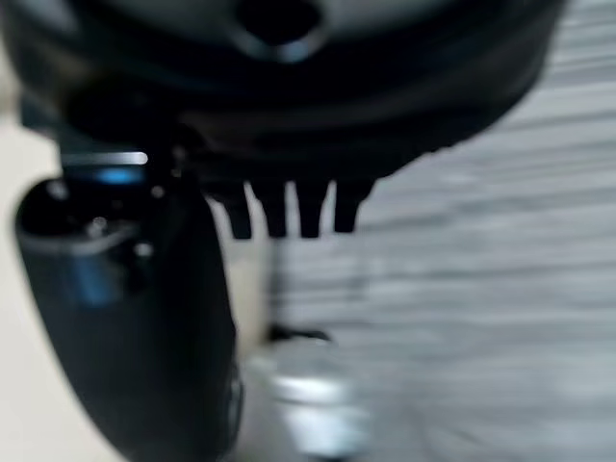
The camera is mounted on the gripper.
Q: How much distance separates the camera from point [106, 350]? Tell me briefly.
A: Seen from the camera, point [106, 350] lies at a depth of 76 mm.
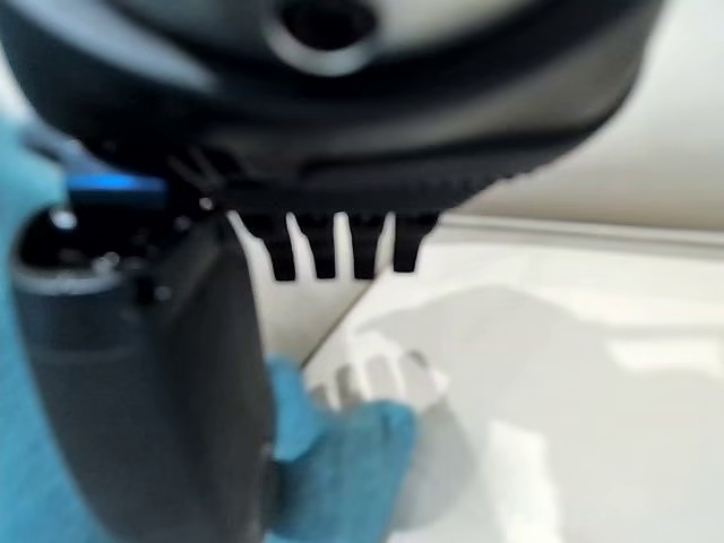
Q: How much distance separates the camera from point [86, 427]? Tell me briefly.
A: Seen from the camera, point [86, 427] lies at a depth of 58 mm.
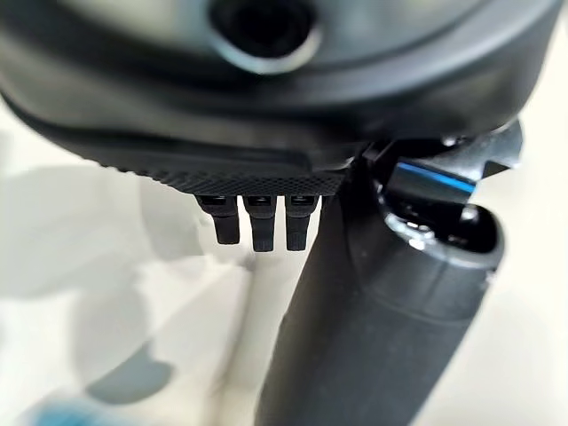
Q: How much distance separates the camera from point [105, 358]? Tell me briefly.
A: Seen from the camera, point [105, 358] lies at a depth of 199 mm.
